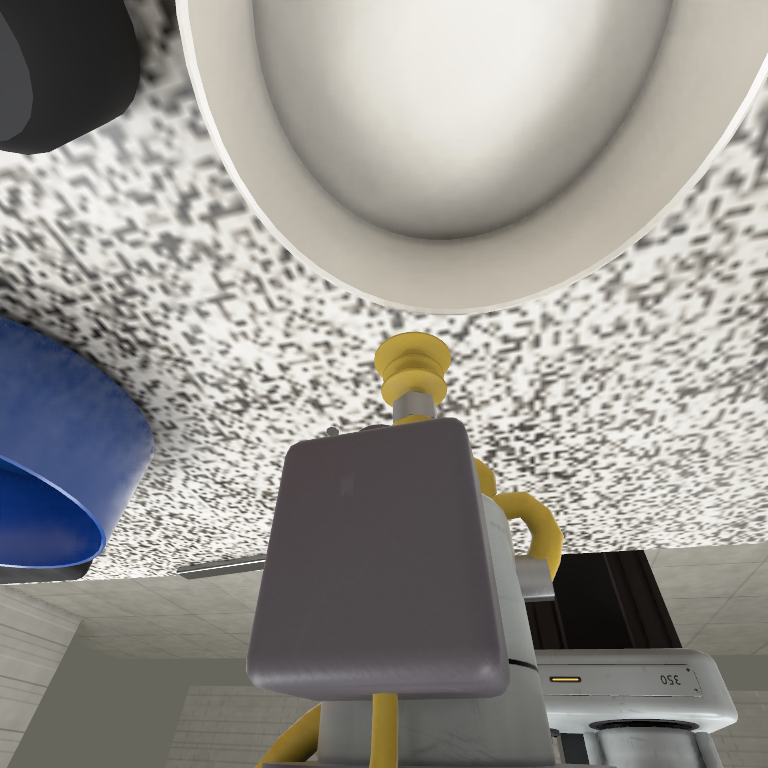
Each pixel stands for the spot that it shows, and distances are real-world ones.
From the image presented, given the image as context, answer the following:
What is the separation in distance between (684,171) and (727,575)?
3.439 meters

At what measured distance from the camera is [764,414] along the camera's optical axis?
246mm

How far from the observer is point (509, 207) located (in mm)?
163

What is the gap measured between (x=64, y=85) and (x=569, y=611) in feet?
3.700

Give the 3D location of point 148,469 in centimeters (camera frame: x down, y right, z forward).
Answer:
(6.6, -18.3, 32.1)

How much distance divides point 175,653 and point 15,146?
6.185 m

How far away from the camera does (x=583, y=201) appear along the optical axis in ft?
0.474

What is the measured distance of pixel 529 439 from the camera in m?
0.273

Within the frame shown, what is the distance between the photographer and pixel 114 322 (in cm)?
21.9

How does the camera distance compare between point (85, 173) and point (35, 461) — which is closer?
point (85, 173)

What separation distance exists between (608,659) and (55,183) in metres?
0.881

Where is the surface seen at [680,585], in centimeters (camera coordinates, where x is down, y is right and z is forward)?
(132.3, 194.6, 271.5)

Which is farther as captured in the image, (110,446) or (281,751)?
(110,446)

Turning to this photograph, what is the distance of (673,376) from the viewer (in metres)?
0.228

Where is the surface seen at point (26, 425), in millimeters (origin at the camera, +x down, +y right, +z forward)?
(20, -172, 199)

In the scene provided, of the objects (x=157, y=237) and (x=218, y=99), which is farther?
(x=157, y=237)

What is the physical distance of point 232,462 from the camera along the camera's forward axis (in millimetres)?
309

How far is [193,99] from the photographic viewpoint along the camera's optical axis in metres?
0.146

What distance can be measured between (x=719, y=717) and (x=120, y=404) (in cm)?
87.4

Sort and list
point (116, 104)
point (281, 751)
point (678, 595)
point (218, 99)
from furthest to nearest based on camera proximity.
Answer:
point (678, 595), point (116, 104), point (218, 99), point (281, 751)

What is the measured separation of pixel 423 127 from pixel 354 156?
27 millimetres

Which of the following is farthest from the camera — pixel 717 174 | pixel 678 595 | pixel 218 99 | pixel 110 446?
pixel 678 595

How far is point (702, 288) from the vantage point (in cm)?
18.9
